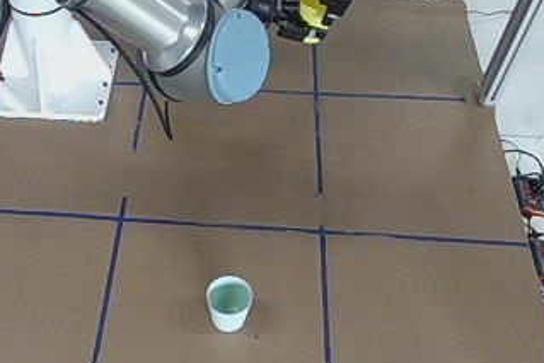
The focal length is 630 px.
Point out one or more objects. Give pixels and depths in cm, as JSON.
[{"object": "green plastic cup", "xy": [229, 297], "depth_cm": 112.2}]
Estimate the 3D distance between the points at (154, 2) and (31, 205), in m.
0.639
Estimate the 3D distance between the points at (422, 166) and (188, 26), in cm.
75.2
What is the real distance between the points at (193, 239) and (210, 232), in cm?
3.7
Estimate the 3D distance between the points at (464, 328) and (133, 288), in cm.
59.6
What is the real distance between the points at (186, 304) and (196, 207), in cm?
22.5
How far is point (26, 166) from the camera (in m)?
1.336
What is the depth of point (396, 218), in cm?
125.5
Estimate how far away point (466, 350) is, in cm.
109.2
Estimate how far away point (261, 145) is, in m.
1.366
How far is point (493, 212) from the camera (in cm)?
126.5
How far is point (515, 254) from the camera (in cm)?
120.7
